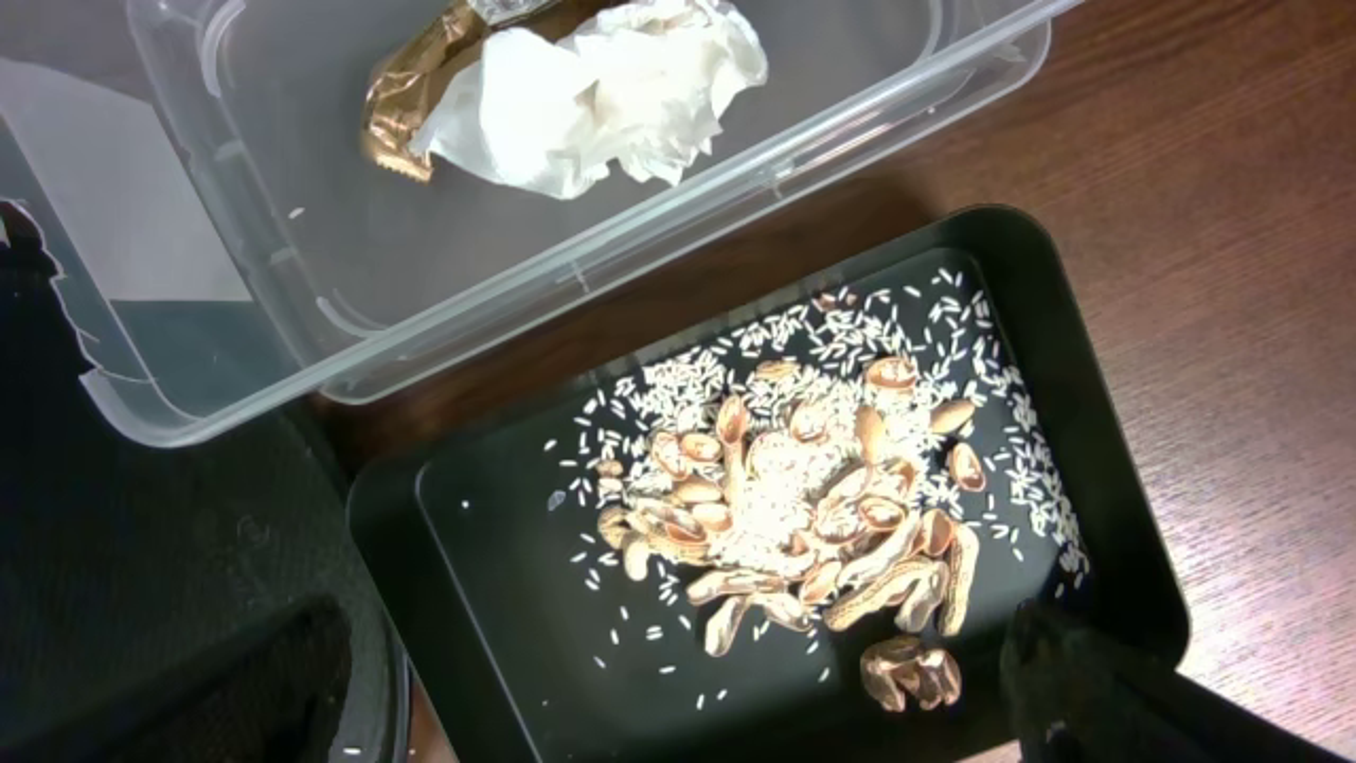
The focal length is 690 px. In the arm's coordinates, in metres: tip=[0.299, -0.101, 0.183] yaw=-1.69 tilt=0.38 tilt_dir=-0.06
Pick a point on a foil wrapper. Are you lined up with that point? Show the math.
Foil wrapper: at (414, 96)
Where the gripper would land: (686, 441)
Gap right in the picture: about -0.096 m
Gap up in the picture: about 0.128 m
Picture right, in the arm's axes = (cos(yaw), sin(yaw)) = (cos(-1.69), sin(-1.69)) = (-0.119, -0.993)
Picture up, in the arm's axes = (-sin(yaw), cos(yaw)) = (0.993, -0.119)
Move = gap right * picture right + gap up * picture up = -0.096 * (-0.119, -0.993) + 0.128 * (0.993, -0.119) = (0.139, 0.080) m
Goal = tip + move = (0.299, -0.101) + (0.139, 0.080) = (0.438, -0.021) m
Length of the move = sqrt(0.139^2 + 0.080^2) = 0.160 m
Lined up (within 0.02 m)? 0.160 >= 0.02, so no
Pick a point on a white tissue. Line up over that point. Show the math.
White tissue: at (617, 107)
Where the gripper would land: (686, 441)
Gap right in the picture: about -0.021 m
Gap up in the picture: about 0.114 m
Picture right, in the arm's axes = (cos(yaw), sin(yaw)) = (cos(-1.69), sin(-1.69)) = (-0.119, -0.993)
Picture up, in the arm's axes = (-sin(yaw), cos(yaw)) = (0.993, -0.119)
Move = gap right * picture right + gap up * picture up = -0.021 * (-0.119, -0.993) + 0.114 * (0.993, -0.119) = (0.116, 0.007) m
Goal = tip + move = (0.299, -0.101) + (0.116, 0.007) = (0.415, -0.094) m
Length of the move = sqrt(0.116^2 + 0.007^2) = 0.116 m
Already lined up (within 0.02 m)? 0.116 >= 0.02, so no
